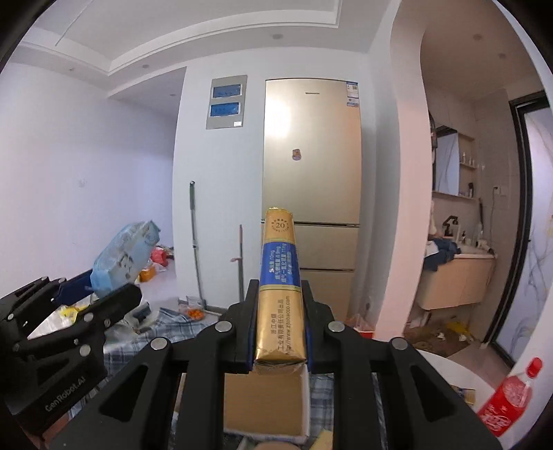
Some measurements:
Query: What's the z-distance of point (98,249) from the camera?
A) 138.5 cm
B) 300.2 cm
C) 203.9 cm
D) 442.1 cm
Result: C
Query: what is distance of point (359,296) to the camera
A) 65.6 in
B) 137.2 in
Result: A
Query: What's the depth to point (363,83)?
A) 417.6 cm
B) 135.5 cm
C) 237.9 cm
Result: B
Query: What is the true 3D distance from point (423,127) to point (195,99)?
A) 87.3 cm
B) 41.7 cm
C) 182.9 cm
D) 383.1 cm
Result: C
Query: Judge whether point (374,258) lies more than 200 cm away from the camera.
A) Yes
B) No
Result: B
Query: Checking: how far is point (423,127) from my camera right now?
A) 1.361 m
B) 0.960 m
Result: B
